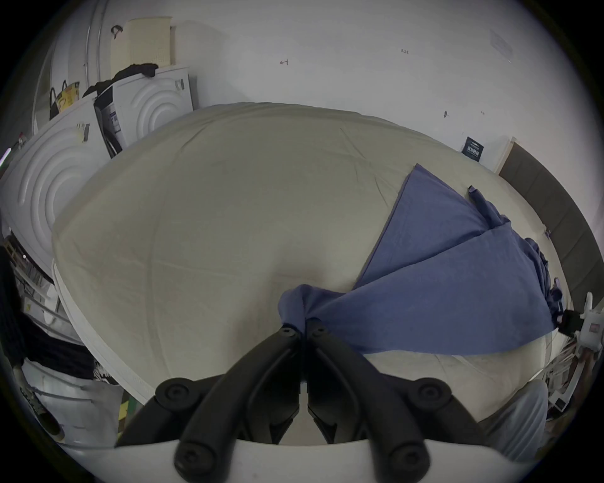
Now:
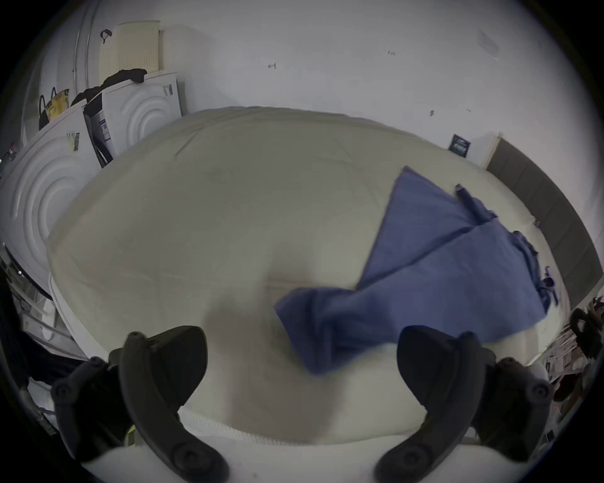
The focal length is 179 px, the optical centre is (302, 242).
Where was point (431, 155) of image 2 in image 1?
[443, 156]
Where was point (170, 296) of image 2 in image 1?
[162, 283]
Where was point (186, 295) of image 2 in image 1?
[177, 283]
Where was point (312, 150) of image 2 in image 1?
[320, 144]
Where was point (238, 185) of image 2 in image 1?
[241, 176]
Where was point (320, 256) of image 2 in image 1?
[319, 251]
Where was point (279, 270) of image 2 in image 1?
[274, 263]
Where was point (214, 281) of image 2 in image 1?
[206, 270]
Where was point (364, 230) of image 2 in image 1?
[369, 226]
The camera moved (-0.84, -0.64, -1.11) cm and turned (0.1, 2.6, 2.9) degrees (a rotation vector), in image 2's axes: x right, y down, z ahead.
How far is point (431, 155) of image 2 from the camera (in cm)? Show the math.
Same point in image 1: (443, 156)
Lens distortion: too large to triangulate
Depth ≈ 36.7 cm
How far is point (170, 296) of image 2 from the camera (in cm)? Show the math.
Same point in image 1: (162, 283)
Lens distortion: too large to triangulate
Depth ≈ 13.5 cm
